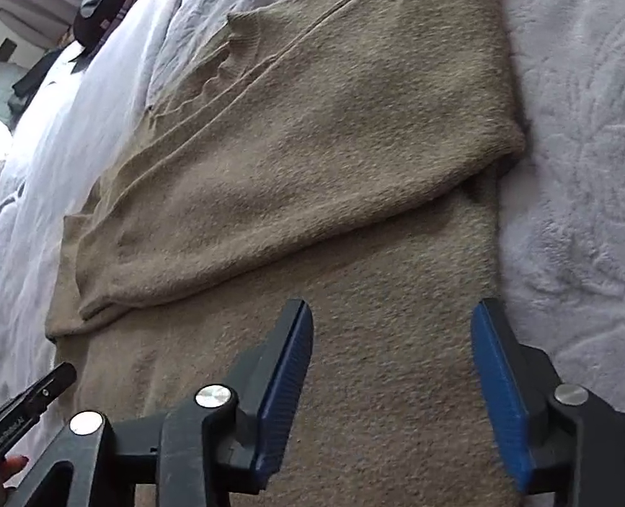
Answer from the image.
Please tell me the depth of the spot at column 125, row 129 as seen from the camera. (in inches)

17.7 in

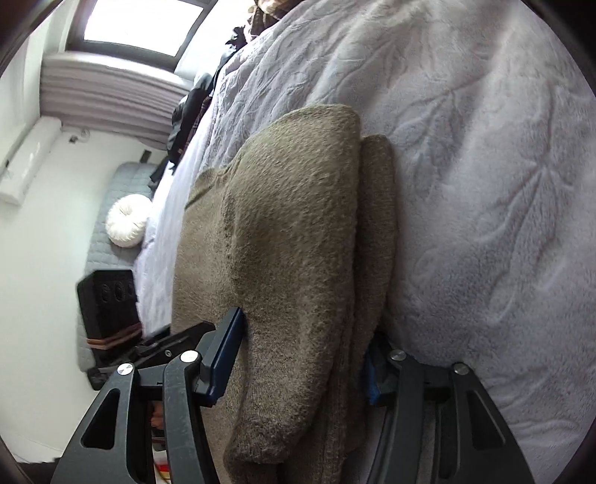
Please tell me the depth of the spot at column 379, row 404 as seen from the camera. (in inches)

2.4 in

